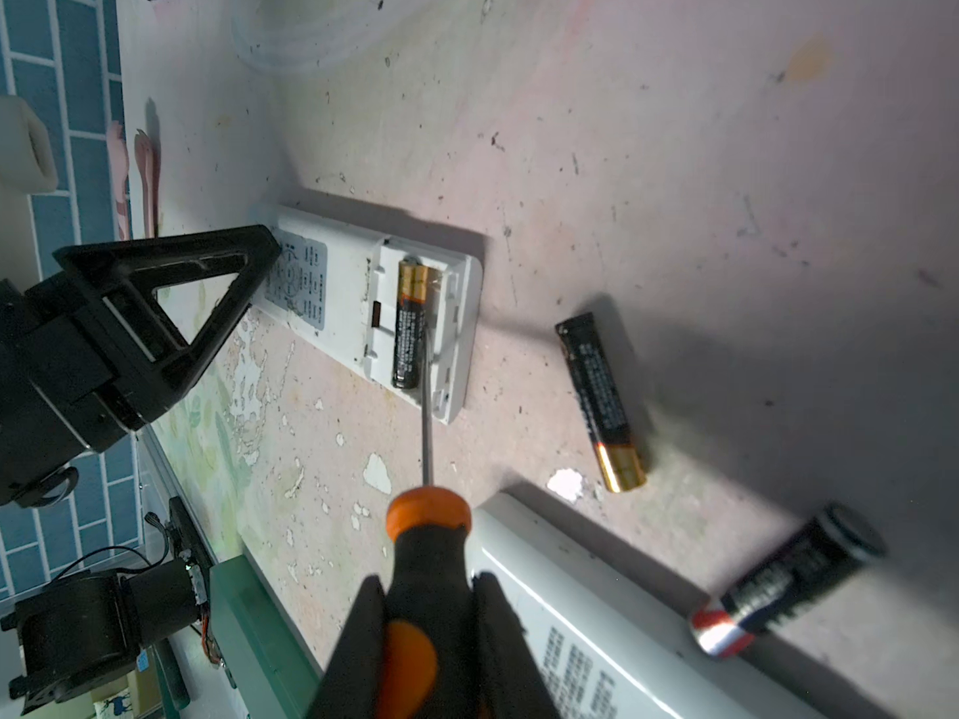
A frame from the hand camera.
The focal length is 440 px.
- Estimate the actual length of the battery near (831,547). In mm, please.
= 42
